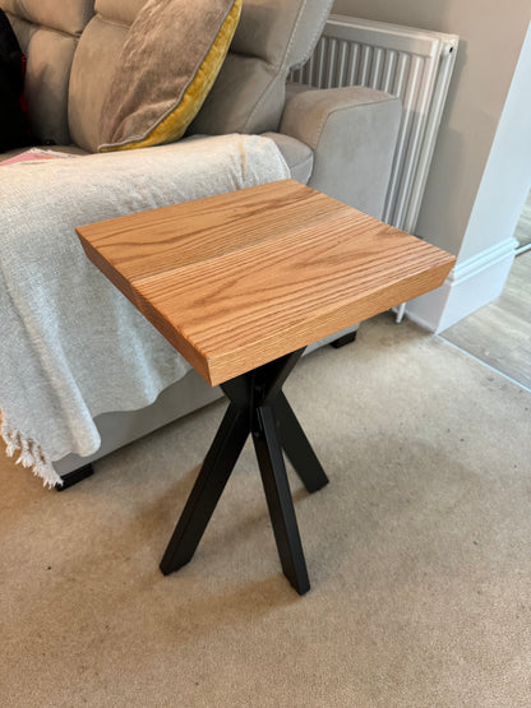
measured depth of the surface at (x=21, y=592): 1.22 m.
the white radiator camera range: 1.57 m.
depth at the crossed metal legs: 1.10 m.
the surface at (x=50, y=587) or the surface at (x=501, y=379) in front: The surface at (x=50, y=587).
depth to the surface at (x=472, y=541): 1.30 m.
